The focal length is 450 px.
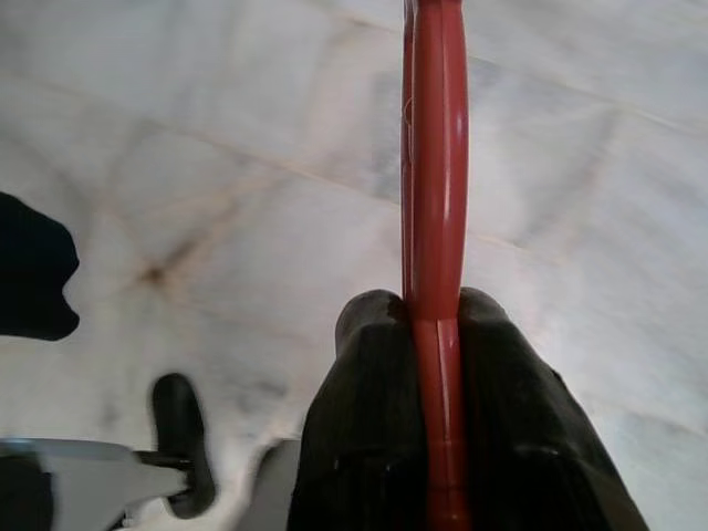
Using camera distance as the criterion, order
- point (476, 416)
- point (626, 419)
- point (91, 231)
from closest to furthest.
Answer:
1. point (476, 416)
2. point (626, 419)
3. point (91, 231)

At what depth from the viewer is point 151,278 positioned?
2.174ft

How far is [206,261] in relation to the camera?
0.656 meters

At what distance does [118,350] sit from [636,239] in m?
0.744

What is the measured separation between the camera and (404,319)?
7.7 centimetres

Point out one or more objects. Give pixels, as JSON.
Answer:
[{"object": "red plastic hanger", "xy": [433, 166]}]

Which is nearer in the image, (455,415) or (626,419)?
(455,415)

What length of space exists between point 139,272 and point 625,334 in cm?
69.6

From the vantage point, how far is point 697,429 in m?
0.581

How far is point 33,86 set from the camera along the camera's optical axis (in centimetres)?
82.6

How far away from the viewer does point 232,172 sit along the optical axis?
2.274ft

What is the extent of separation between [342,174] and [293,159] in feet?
0.260

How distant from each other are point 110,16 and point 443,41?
974mm

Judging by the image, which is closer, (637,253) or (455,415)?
(455,415)

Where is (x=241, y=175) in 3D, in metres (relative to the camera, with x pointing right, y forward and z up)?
(-0.173, 0.686, 0.128)

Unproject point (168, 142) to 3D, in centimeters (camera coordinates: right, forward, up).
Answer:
(-31.7, 76.1, 19.9)

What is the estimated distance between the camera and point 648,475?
1.903ft

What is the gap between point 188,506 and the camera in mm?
528
